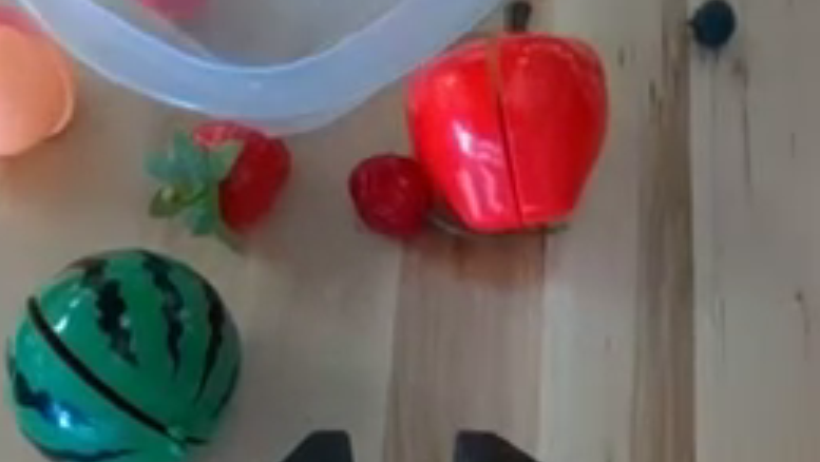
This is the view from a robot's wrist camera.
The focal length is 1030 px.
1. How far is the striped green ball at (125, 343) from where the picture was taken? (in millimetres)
251 millimetres
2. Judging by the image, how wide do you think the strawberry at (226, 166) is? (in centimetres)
3.7 centimetres
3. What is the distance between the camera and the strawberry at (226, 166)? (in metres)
0.303 metres
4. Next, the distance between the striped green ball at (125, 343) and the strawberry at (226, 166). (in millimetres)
75 millimetres
